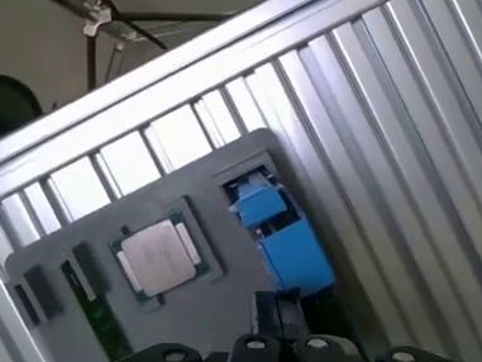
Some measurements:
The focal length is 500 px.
Q: Relative to the disk, does the chip at (x=158, y=257) belong to the background or the foreground of the shot?
Options: the background | the foreground
A: the background
Q: Which direction word would guide someone correctly about where the chip at (x=158, y=257) is relative to the disk, left or right?
Options: right | left
A: left
Q: If this scene were split into depth-ordered layers for compositing, would the layer for the chip at (x=158, y=257) sit below the layer for the disk?
Options: no | yes
A: yes
Q: Is the disk's center x pixel coordinate less than the chip at (x=158, y=257)'s?
Options: yes | no
A: no
